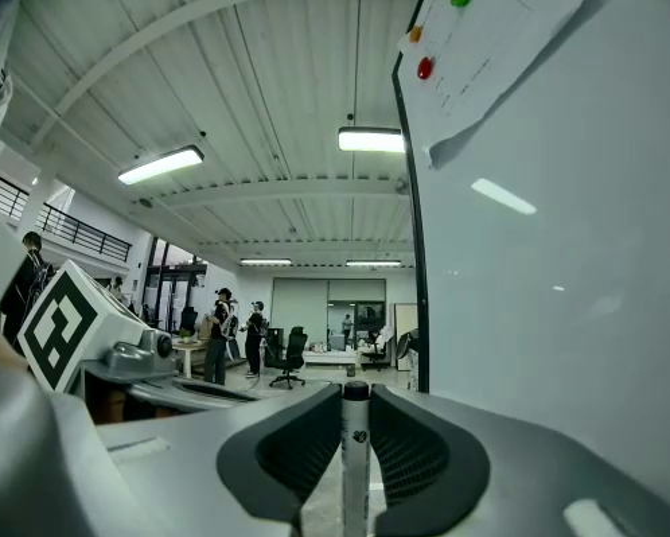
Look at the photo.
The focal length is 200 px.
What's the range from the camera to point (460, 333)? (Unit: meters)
About 0.13 m

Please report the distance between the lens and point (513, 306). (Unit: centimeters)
About 9 cm

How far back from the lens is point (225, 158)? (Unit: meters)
About 2.03 m

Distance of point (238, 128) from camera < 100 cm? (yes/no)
No

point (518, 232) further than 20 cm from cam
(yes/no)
No

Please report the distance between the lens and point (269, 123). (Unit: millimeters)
About 1645 mm

